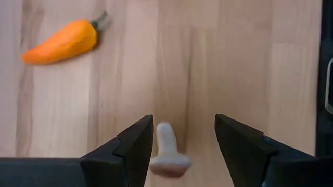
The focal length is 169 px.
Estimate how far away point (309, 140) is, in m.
0.138
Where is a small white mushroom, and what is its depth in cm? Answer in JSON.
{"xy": [167, 152], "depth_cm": 11.5}
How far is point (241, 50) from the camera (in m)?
0.132
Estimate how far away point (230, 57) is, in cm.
13.1
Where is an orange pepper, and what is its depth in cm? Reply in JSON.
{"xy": [63, 42], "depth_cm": 10.6}
